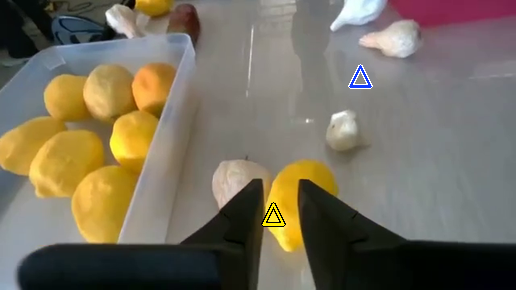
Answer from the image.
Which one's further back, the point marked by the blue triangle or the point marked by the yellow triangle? The point marked by the blue triangle.
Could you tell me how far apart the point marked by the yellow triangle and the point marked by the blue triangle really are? 21.2 cm.
